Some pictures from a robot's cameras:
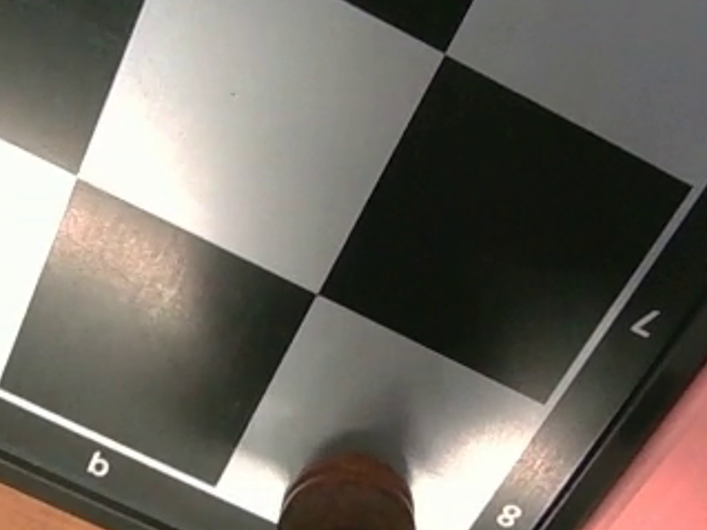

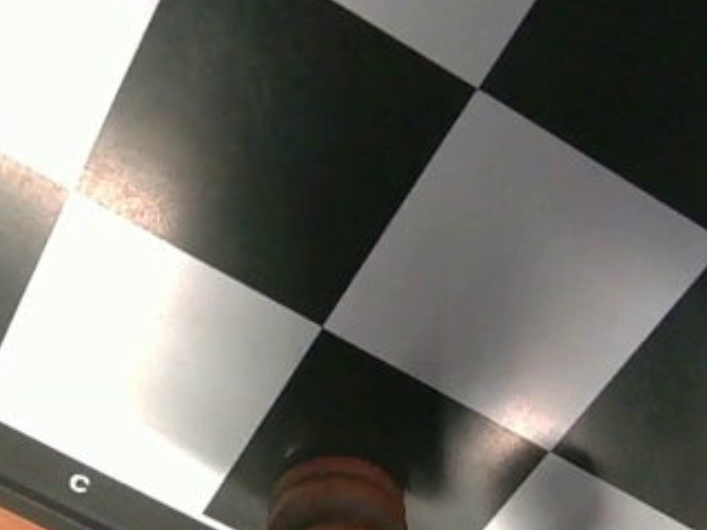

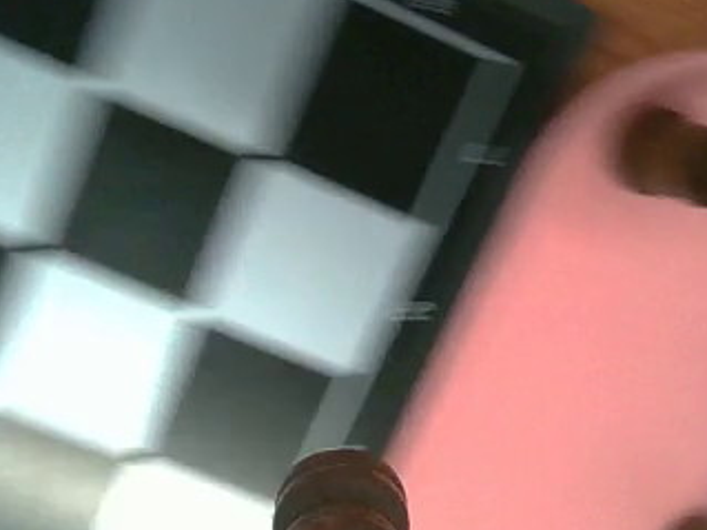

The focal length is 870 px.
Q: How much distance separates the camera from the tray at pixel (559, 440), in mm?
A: Roughly 184 millimeters.
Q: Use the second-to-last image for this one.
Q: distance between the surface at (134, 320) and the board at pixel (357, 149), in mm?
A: That's roughly 33 millimeters.
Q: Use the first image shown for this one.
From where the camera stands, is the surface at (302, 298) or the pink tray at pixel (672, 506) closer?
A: It looks like the surface at (302, 298) is nearer.
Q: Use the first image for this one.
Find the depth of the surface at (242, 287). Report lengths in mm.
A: Roughly 105 millimeters.
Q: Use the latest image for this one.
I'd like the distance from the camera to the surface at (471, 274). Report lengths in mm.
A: The depth is 164 millimeters.
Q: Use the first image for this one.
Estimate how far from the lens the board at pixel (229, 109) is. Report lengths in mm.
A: It's 98 millimeters away.
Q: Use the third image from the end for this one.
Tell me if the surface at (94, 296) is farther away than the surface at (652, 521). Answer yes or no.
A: no
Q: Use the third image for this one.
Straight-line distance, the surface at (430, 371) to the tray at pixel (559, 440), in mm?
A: I get 37 millimeters.
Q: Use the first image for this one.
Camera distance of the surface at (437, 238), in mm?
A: Approximately 102 millimeters.
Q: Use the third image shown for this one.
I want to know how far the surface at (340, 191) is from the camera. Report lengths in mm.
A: 159 millimeters or so.
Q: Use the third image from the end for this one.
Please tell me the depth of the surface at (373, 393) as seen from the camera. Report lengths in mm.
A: It's 109 millimeters away.
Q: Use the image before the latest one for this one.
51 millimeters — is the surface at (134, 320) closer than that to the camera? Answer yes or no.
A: no
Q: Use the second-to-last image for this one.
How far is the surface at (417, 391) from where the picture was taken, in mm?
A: The camera is 102 millimeters from the surface at (417, 391).
